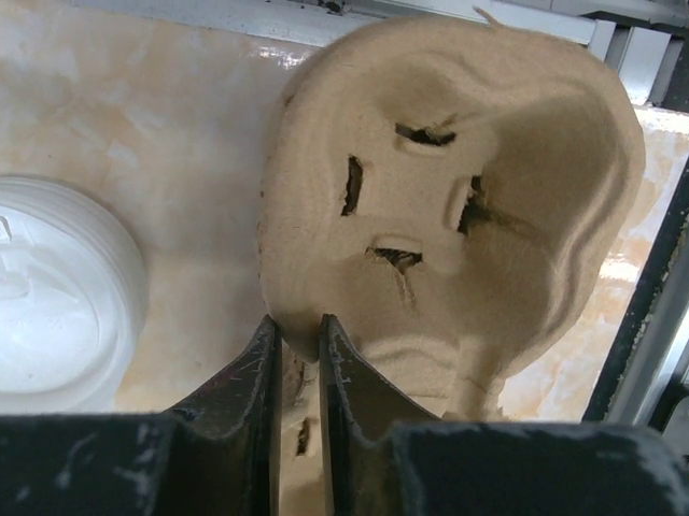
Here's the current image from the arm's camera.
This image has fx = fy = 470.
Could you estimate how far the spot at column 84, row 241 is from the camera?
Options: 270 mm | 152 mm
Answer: 152 mm
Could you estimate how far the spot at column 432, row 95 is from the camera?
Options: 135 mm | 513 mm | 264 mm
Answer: 135 mm
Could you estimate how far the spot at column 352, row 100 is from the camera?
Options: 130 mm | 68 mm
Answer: 130 mm
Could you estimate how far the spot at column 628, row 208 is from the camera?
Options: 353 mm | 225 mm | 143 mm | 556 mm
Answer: 143 mm
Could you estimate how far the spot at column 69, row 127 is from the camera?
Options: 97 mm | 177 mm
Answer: 177 mm
